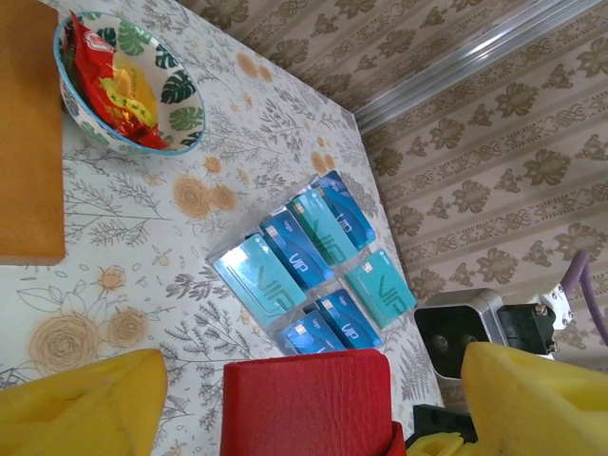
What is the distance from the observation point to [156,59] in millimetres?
329

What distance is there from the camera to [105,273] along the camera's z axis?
275 mm

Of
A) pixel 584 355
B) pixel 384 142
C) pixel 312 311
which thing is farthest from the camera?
pixel 384 142

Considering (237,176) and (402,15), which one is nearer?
(237,176)

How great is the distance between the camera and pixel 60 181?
0.25 metres

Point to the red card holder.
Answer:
(304,399)

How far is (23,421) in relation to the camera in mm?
63

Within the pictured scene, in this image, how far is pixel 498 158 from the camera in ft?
2.27

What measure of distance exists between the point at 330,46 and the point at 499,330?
0.58 meters

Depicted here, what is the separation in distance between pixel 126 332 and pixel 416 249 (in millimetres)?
620

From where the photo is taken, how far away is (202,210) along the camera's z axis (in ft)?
1.22

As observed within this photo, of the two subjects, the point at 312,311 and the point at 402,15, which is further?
the point at 402,15

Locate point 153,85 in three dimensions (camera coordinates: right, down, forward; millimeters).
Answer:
(-141, -132, 337)

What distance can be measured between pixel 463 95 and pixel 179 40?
0.56 meters

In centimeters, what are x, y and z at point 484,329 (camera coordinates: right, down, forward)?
(8.4, 4.8, 17.4)

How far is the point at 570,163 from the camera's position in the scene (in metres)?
0.62

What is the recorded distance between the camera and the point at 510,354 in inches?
3.23

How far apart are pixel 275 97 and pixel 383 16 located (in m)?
0.22
